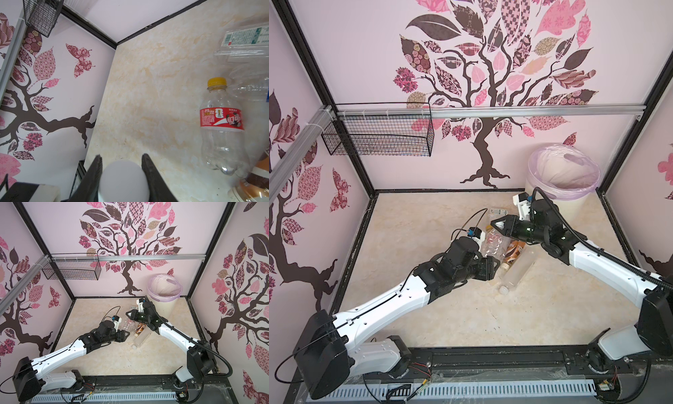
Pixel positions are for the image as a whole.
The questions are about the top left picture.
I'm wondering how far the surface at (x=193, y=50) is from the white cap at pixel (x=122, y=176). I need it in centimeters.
36.1cm

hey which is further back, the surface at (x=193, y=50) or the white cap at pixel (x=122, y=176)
The surface at (x=193, y=50)

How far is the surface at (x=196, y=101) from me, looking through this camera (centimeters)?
30.2cm

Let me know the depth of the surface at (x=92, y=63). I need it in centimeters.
66.9cm

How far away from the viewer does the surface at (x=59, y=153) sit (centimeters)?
60.0cm

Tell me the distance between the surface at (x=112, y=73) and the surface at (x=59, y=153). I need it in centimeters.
52.0cm

